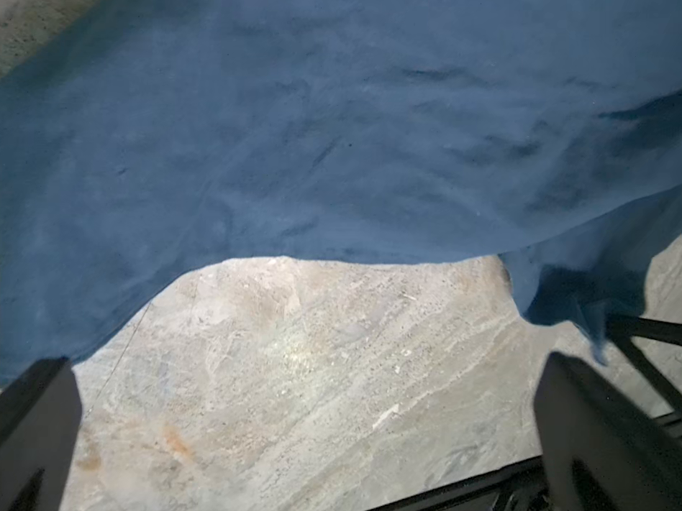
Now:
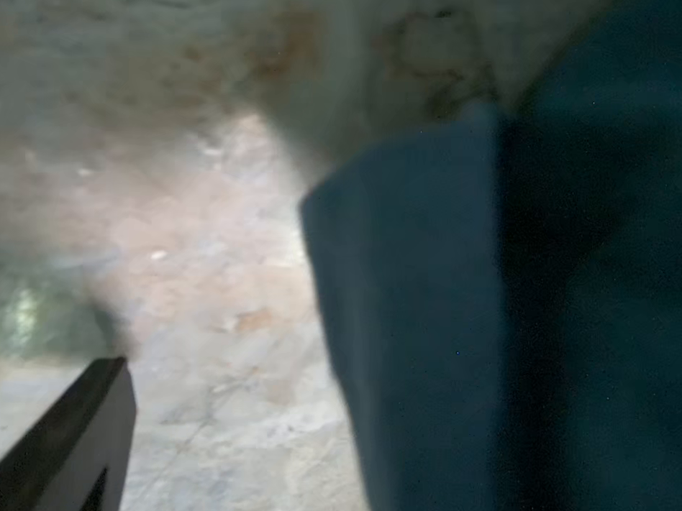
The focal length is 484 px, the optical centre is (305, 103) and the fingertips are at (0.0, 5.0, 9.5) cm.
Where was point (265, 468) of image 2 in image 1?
[191, 356]
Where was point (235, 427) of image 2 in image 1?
[167, 314]
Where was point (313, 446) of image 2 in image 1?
[219, 339]
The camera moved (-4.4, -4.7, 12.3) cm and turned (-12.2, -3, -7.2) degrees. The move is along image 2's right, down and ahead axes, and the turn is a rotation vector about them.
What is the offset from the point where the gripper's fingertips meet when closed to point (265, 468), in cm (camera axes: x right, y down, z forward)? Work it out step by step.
Match in image 1: (191, 356)
Lens distortion: small
With the camera's turn undone = (191, 356) rotated by (12.2, 3, 7.2) degrees = (203, 222)
Parallax in y = 222 - 468 = -246 px
Pixels from centre = 222 - 103 = 119 px
Depth = (focal length * move down - pixels from centre * move ahead) / parallax = (484 * (-4.7) - 119 * 12.3) / (-246) = (-2274.8 - 1463.7) / (-246) = -3738.5 / (-246) = 15.2 cm
Right of the camera: about -1.2 cm
Down from the camera: about 10.8 cm
From the fingertips = (right, down, depth) - fingertips = (-1.2, 10.8, 15.2) - (0.0, 5.0, 9.5) = (-1.2, 5.8, 5.7) cm
Between the fingers? no
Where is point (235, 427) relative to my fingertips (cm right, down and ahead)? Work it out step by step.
Match in image 1: (167, 314)
Lens distortion: small
With the camera's turn undone = (167, 314) rotated by (12.2, 3, 7.2) degrees = (184, 183)
Parallax in y = 183 - 427 = -244 px
Pixels from centre = 183 - 103 = 80 px
Depth = (focal length * move down - pixels from centre * move ahead) / parallax = (484 * (-4.7) - 80 * 12.3) / (-244) = (-2274.8 - 984) / (-244) = -3258.8 / (-244) = 13.4 cm
Right of the camera: about -1.9 cm
Down from the camera: about 8.4 cm
From the fingertips = (right, down, depth) - fingertips = (-1.9, 8.4, 13.4) - (0.0, 5.0, 9.5) = (-1.9, 3.4, 3.9) cm
Between the fingers? no
